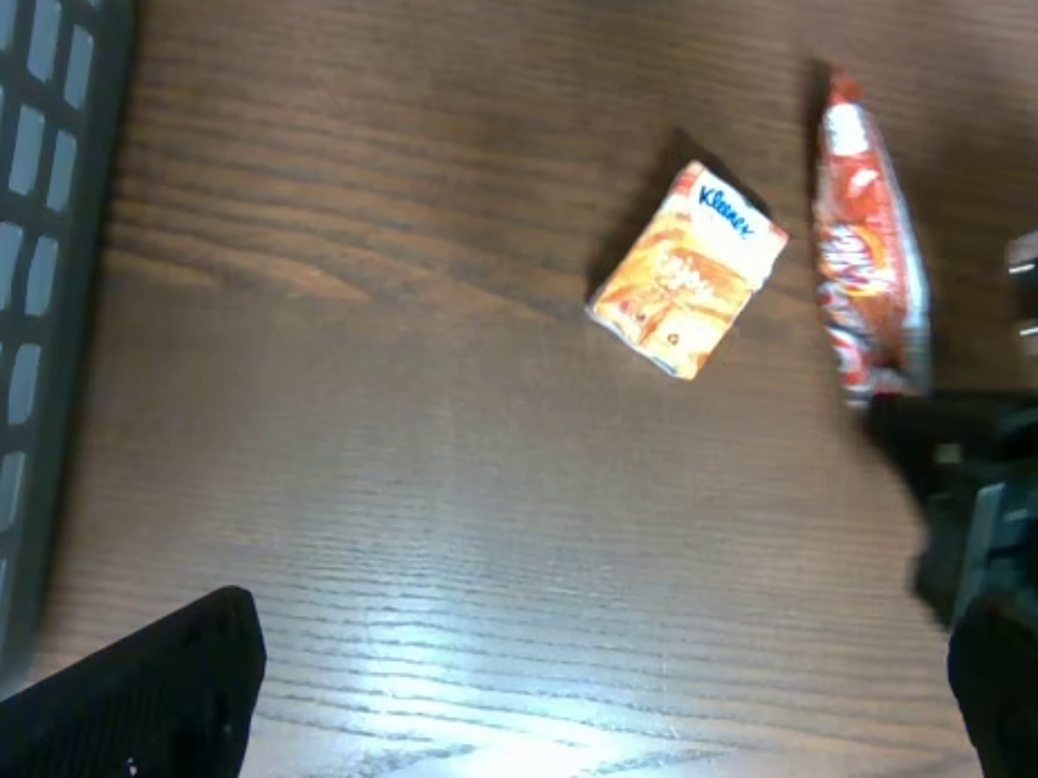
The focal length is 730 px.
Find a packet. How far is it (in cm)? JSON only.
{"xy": [682, 283], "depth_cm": 28.9}
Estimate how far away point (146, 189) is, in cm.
29.3
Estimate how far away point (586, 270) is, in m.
0.316
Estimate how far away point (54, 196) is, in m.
0.240
